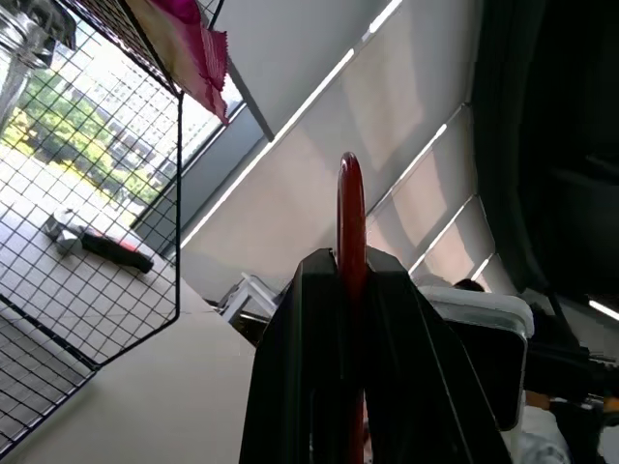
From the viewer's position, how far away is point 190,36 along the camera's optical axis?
0.540ft

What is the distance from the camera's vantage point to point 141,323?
418mm

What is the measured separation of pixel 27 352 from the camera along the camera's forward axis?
0.850 feet

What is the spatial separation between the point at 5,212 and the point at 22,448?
1.102 ft

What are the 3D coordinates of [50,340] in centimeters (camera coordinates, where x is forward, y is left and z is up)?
(28.7, 19.9, -8.5)

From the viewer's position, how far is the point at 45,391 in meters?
0.243

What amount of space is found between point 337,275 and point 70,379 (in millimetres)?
279

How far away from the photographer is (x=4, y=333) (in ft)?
0.851

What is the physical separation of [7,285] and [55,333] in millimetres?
59

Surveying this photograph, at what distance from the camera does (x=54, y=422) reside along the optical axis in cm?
22.9

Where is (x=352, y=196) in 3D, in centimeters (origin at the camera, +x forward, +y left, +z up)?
(7.9, -0.9, 0.7)

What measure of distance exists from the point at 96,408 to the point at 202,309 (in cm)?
36.4

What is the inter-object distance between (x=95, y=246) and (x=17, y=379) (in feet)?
1.010

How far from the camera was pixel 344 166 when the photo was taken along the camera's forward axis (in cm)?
8.2

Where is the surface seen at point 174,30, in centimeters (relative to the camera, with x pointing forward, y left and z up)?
(16.5, 6.0, 8.8)

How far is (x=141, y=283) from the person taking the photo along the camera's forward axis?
0.535 meters

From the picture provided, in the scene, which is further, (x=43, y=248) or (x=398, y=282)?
(x=43, y=248)

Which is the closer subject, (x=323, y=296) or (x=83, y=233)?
(x=323, y=296)

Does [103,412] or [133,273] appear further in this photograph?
[133,273]

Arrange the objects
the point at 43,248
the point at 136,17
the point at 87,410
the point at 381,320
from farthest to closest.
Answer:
the point at 43,248
the point at 87,410
the point at 136,17
the point at 381,320

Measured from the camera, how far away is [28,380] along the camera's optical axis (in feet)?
0.785

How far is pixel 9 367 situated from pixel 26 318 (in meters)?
0.060

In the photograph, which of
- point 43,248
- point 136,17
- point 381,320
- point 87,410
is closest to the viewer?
point 381,320
